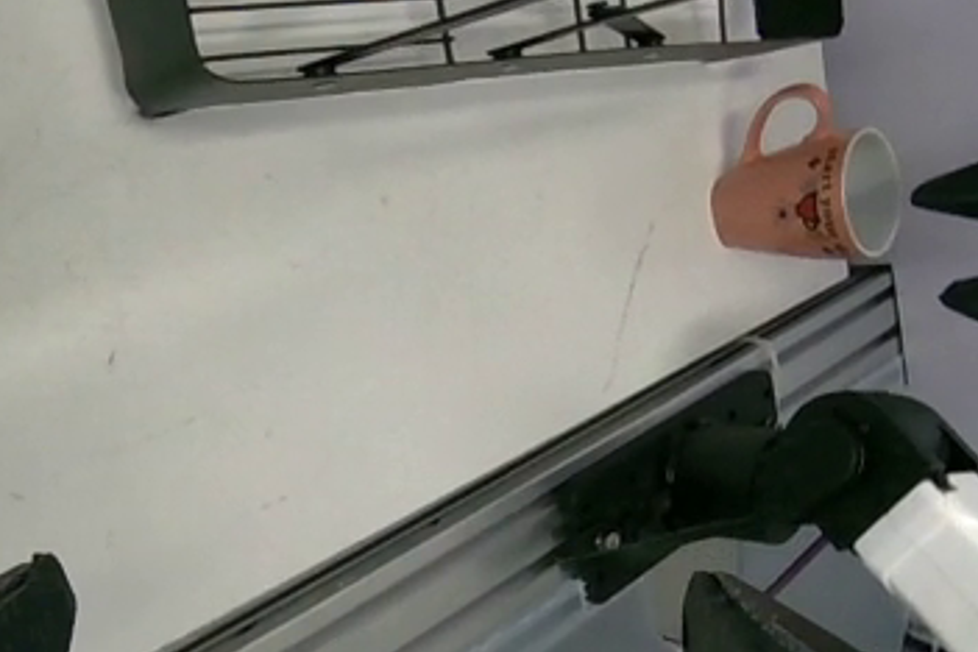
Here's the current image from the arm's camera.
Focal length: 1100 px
Would the gripper, opening to 2 inches, be wide enough for the mug? Yes or no? no
For horizontal centring in the photo, must the mug travel left or right? left
